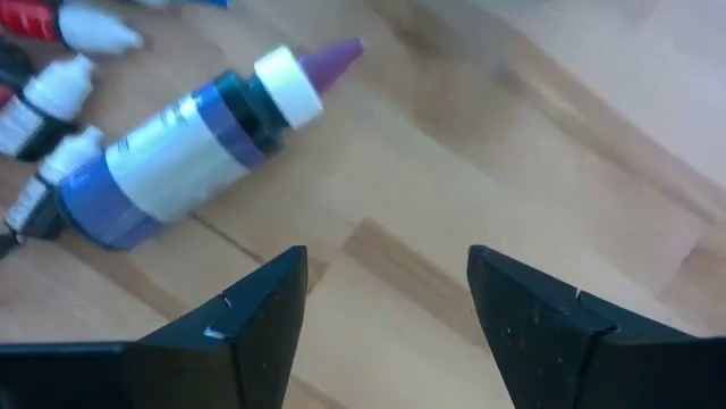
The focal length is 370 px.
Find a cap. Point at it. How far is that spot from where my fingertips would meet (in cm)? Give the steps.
Where the fingertips would meet: pixel (398, 266), depth ≈ 10.9 cm
Cap: pixel (57, 91), depth ≈ 14.1 cm
Ahead = object depth - fingertip depth = 14.1 - 10.9 = 3.2 cm
Right of the fingertips ≈ -12.8 cm
Down from the fingertips ≈ -6.1 cm
Straight-line distance = sqrt(ahead^2 + right^2 + down^2) = sqrt(3.2^2 + (-12.8)^2 + (-6.1)^2) = 14.5 cm
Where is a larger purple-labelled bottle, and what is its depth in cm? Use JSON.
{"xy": [202, 143], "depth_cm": 12.9}
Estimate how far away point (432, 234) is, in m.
0.161
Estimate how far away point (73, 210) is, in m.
0.132
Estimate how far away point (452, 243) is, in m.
0.161
